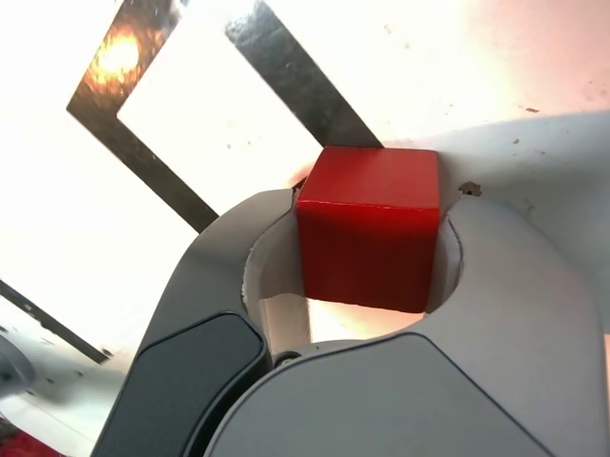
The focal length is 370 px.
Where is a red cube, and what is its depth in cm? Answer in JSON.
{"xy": [370, 227], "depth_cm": 10.2}
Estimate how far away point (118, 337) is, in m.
0.260
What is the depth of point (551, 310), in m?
0.065
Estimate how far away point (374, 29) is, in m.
0.112
